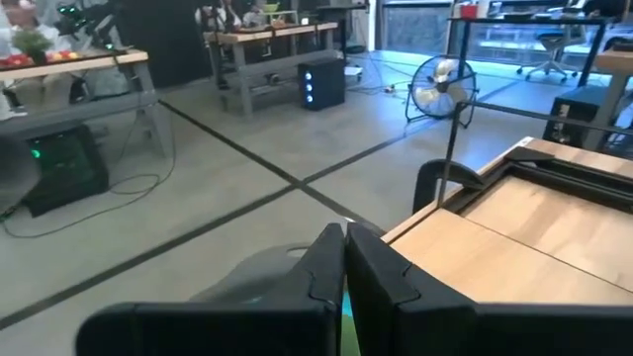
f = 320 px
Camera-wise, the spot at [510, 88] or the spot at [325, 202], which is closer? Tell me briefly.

Closer: the spot at [325, 202]

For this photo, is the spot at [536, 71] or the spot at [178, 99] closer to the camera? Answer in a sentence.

That's the spot at [536, 71].

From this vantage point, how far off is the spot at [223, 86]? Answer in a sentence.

It's 11.6 feet away.

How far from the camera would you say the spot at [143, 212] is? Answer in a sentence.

I'd say 6.6 feet.

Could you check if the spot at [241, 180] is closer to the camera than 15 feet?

Yes.

